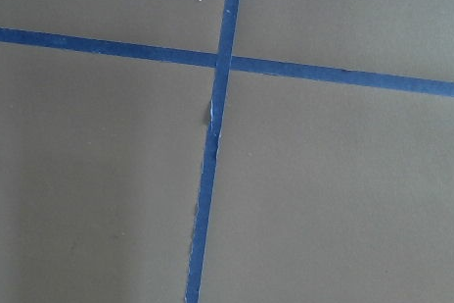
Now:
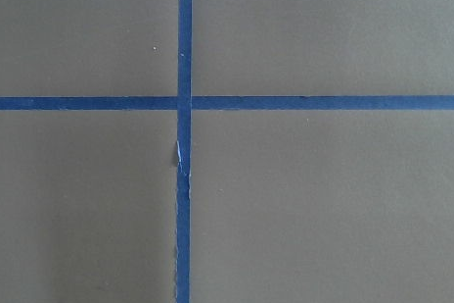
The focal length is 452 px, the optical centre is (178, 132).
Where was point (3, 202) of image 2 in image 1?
[24, 141]
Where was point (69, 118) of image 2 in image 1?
[102, 62]
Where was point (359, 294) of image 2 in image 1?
[368, 268]
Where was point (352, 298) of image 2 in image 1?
[361, 271]
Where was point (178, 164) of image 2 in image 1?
[209, 123]
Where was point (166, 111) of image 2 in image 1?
[204, 68]
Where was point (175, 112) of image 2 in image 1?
[213, 70]
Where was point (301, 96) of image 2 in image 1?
[343, 69]
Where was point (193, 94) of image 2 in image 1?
[233, 54]
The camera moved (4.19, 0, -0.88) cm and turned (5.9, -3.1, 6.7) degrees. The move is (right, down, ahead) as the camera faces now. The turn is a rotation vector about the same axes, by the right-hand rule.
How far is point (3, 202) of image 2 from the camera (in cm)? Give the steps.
Same point in image 1: (24, 141)
Lens distortion: small
Without the rotation = (24, 141) rotated by (-5.9, 3.1, -6.7) degrees = (54, 204)
Parallax in x = 54 - 3 = 51 px
Pixels from centre = 54 - 178 = -124 px
Depth = (focal length · move right - pixels from centre · move ahead) / parallax = (452 · 4.19 - (-124) · (-0.88)) / 51 = (1893.88 - 109.12) / 51 = 1784.76 / 51 = 35.0 cm
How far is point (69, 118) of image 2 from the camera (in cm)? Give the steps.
Same point in image 1: (102, 62)
Lens distortion: small
Without the rotation = (102, 62) rotated by (-5.9, 3.1, -6.7) degrees = (123, 117)
Parallax in x = 123 - 69 = 54 px
Pixels from centre = 123 - 178 = -55 px
Depth = (focal length · move right - pixels from centre · move ahead) / parallax = (452 · 4.19 - (-55) · (-0.88)) / 54 = (1893.88 - 48.4) / 54 = 1845.48 / 54 = 34.2 cm
